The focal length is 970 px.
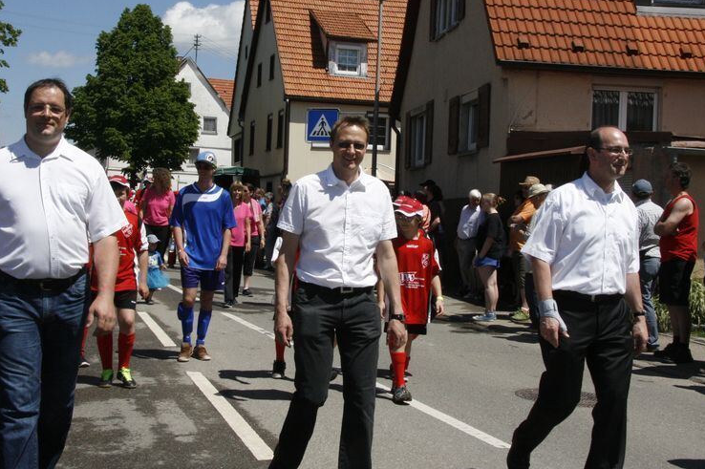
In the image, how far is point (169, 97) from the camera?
206 feet

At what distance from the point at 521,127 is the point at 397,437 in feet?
45.4

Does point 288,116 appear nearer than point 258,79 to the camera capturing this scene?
Yes

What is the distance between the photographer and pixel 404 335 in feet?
17.1

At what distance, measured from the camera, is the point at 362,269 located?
16.5 feet

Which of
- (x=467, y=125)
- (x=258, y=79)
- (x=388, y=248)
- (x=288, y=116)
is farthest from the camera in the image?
(x=258, y=79)

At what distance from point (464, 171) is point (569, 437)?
1553 centimetres

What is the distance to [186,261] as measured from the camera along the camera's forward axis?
30.8 ft

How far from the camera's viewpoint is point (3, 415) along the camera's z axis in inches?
168

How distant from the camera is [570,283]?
203 inches

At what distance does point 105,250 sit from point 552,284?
2357mm

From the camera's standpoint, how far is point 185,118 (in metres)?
63.7

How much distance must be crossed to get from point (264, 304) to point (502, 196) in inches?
230

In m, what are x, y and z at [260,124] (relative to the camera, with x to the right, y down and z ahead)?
(-4.06, -4.83, 42.24)

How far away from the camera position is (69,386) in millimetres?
4605

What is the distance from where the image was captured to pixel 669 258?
10.7 m

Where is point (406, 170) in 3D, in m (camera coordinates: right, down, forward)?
(1.54, -1.83, 27.61)

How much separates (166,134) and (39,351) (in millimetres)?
59418

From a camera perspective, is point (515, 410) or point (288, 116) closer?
point (515, 410)

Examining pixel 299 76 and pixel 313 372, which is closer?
pixel 313 372

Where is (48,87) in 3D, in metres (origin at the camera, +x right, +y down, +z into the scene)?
(-1.45, -0.70, 4.53)

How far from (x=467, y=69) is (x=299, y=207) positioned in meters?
17.7

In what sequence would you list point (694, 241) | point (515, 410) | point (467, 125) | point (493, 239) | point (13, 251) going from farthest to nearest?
point (467, 125), point (493, 239), point (694, 241), point (515, 410), point (13, 251)
